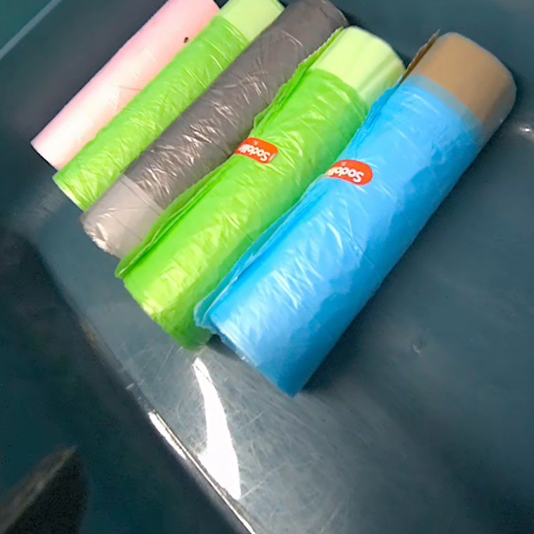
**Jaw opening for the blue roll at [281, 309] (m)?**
Just about 0.041 m.

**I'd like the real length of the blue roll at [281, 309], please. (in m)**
I'd guess 0.148 m.

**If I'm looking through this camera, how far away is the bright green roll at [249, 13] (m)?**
0.262 m.

